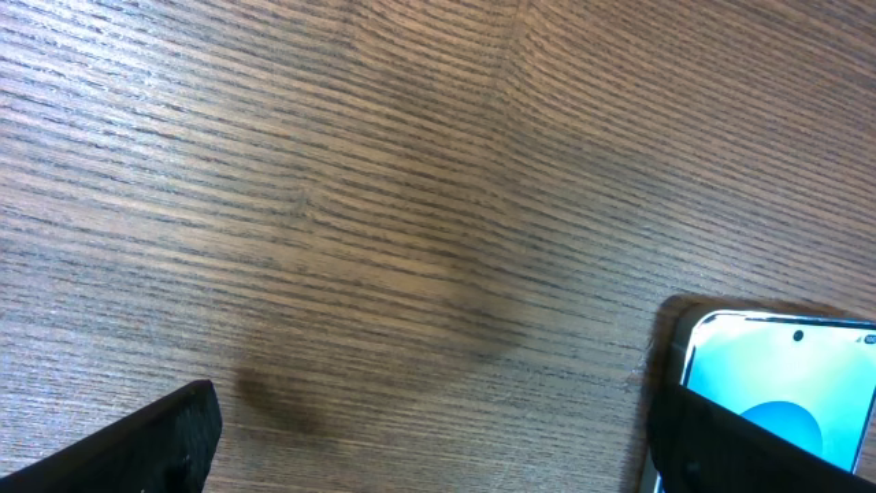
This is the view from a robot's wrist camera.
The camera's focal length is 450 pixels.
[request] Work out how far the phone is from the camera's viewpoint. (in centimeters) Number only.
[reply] 12.9
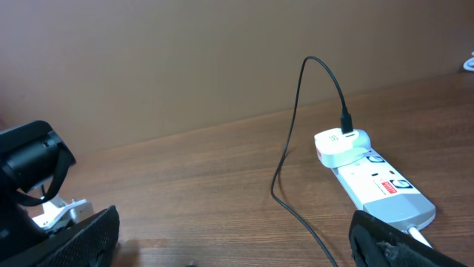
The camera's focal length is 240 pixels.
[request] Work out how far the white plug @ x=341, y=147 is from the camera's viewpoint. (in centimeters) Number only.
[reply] 31.7
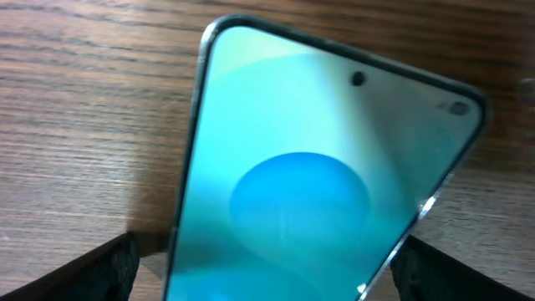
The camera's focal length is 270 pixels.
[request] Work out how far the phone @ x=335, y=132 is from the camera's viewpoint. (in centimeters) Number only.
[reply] 7.3
